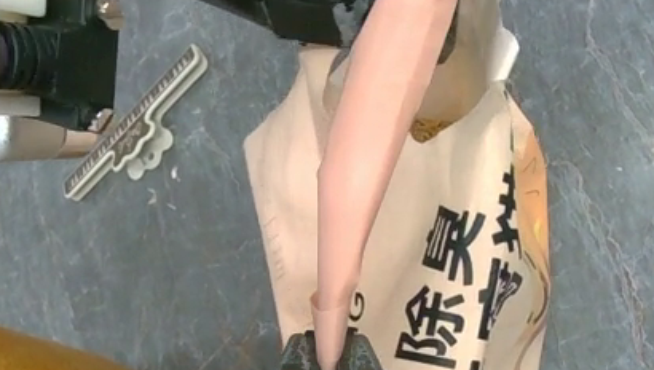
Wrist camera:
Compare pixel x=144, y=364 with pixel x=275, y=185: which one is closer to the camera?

pixel x=275, y=185

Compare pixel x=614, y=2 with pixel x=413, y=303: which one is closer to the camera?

pixel x=413, y=303

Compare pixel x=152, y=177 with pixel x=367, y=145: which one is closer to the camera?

pixel x=367, y=145

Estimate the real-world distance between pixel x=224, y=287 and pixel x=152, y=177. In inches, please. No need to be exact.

4

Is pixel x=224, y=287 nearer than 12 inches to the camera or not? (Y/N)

N

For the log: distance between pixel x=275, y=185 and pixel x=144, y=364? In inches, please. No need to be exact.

14

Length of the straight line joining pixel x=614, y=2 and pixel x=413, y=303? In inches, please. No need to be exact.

11

